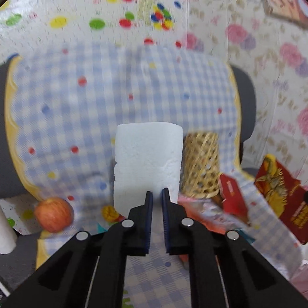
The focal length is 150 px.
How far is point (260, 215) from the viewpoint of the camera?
252 millimetres

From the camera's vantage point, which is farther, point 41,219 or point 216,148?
point 216,148

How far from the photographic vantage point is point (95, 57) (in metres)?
0.204

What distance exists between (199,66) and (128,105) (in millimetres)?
224

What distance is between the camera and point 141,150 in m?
0.132

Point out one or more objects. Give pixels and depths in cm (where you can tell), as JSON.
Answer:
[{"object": "pink bag", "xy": [306, 281]}, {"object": "white foam block", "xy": [148, 163], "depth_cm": 13.1}, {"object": "apple", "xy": [54, 214], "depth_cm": 20.9}]

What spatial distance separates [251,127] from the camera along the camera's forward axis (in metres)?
0.432

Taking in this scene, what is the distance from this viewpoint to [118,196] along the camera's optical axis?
15.0 cm

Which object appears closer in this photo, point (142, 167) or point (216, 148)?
point (142, 167)

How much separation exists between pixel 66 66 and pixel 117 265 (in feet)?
0.924

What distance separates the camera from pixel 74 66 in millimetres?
193

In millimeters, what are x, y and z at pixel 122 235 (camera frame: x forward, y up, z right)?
(64, -41, -16)

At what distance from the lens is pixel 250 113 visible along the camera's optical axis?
16.19 inches

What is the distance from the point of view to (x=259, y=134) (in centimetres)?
50.8

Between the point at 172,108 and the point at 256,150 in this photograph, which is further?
the point at 256,150

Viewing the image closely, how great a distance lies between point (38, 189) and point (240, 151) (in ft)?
1.978

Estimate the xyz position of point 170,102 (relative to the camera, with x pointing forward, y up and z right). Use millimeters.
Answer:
(298, 111, 36)

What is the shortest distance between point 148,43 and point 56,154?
50.7 cm
